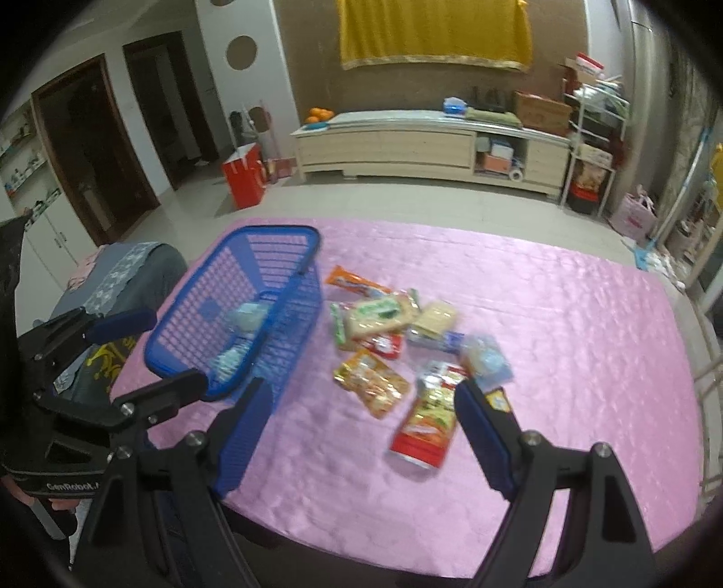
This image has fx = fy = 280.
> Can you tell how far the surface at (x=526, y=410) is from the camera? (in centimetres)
28.5 centimetres.
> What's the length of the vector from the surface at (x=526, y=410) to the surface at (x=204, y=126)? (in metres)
3.844 metres.
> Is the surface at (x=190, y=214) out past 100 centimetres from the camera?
Yes.
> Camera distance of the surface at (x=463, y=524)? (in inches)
8.4 inches.
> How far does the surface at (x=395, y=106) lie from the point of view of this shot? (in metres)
1.456 metres.
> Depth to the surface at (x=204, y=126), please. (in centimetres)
244.7 centimetres.
